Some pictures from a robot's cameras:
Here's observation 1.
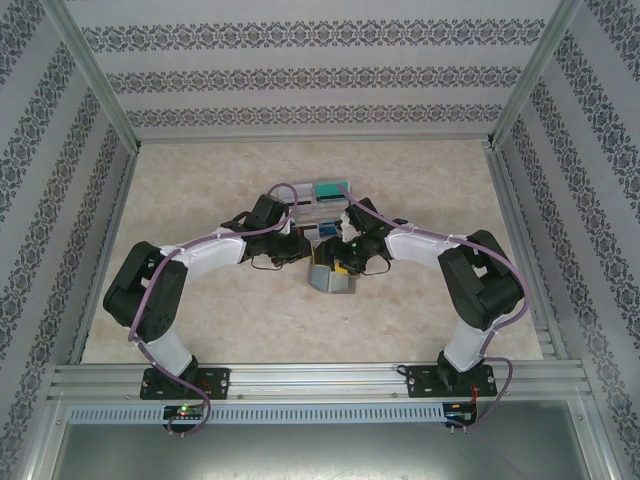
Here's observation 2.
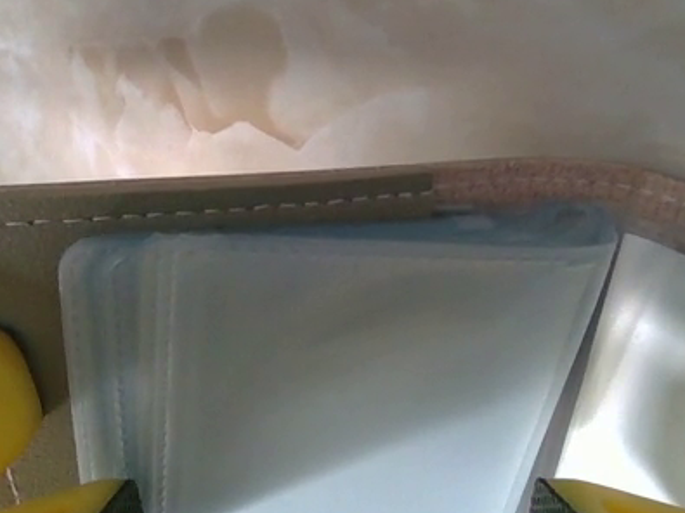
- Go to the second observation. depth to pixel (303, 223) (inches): 3.2
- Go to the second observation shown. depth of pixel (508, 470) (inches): 4.1
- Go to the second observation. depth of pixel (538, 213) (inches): 3.6
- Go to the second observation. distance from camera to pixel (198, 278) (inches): 3.0
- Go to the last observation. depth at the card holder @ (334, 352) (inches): 3.4
